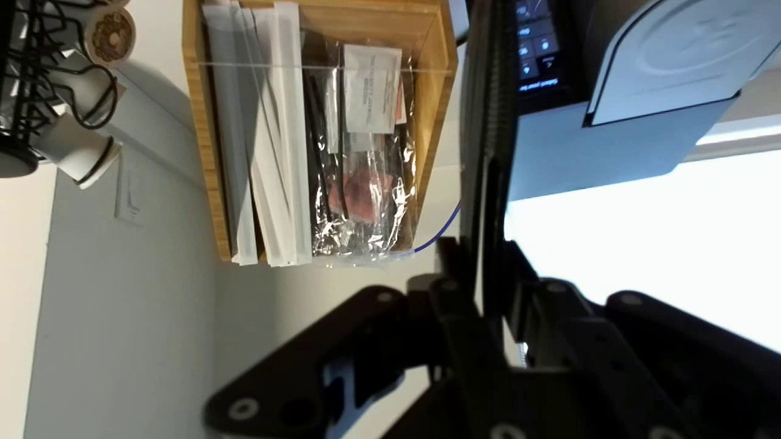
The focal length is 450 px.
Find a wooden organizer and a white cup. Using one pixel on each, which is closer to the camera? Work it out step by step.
Wooden organizer: at (407, 23), depth ≈ 31.8 cm
White cup: at (82, 153), depth ≈ 35.3 cm
Compare the depths: 31.8 < 35.3
Closer to the camera: wooden organizer
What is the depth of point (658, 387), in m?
0.08
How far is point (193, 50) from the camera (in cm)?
25.6
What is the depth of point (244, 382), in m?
0.09
